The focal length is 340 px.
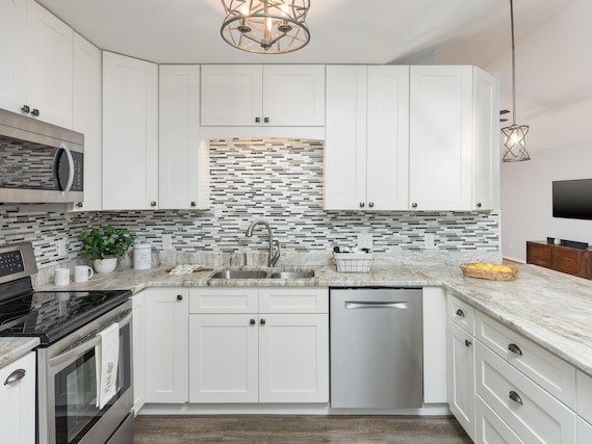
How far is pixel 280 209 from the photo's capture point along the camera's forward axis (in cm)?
284

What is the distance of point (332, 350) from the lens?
7.25 ft

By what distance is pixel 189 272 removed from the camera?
2453 mm

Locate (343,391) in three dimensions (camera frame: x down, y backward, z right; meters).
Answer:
(1.10, -2.21, 0.31)

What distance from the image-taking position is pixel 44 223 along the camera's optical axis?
2252mm

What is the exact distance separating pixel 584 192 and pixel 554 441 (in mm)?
5861

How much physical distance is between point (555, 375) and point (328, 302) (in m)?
1.24

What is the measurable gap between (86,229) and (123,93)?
1094mm

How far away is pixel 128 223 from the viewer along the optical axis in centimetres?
283

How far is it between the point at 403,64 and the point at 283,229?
1598 mm

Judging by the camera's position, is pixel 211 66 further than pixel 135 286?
Yes

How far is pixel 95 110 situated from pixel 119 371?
65.9 inches

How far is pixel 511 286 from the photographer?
6.60 ft

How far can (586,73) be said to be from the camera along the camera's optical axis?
3.77 meters

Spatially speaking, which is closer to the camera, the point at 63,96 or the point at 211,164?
the point at 63,96

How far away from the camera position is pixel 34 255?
2.11m

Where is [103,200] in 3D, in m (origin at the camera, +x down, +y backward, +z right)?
(-0.15, -2.37, -1.33)

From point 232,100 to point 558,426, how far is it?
253 centimetres

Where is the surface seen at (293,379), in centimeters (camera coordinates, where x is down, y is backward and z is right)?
(102, -223, -1)

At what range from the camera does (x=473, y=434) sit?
1.83m

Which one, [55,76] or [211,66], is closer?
[55,76]
